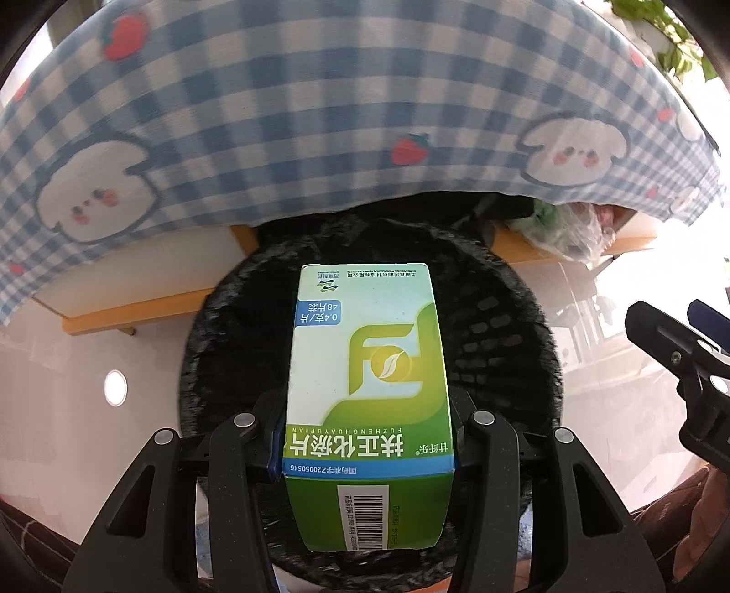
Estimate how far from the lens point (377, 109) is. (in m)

~0.111 m.

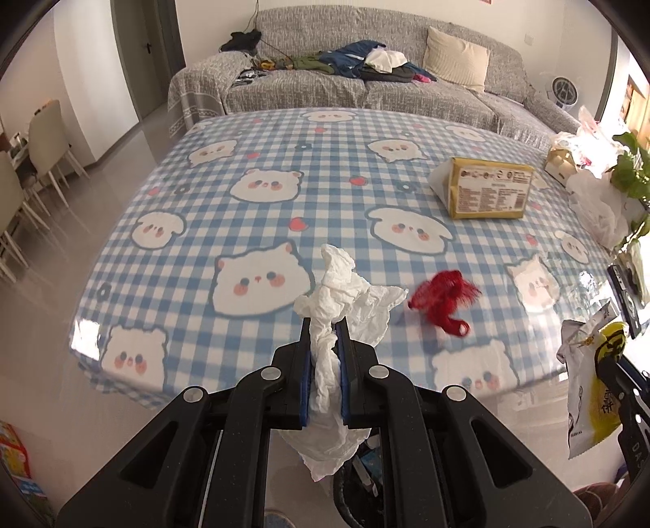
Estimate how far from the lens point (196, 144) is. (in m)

~0.436 m.

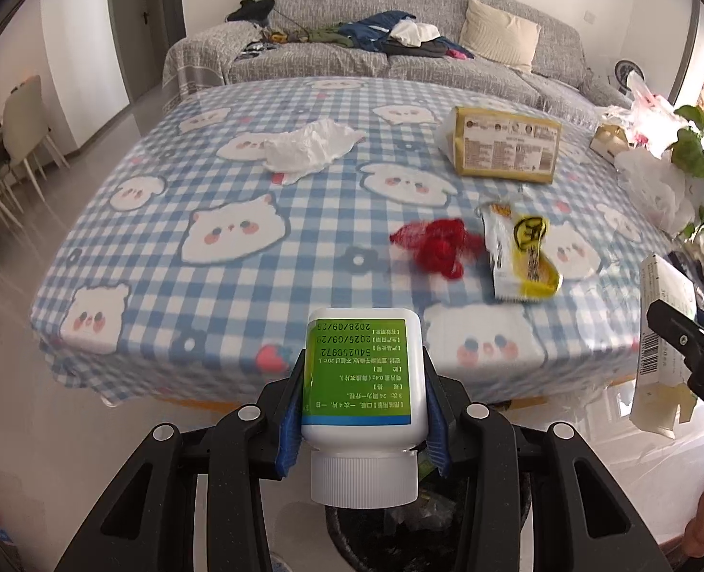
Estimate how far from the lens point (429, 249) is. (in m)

~0.206 m.

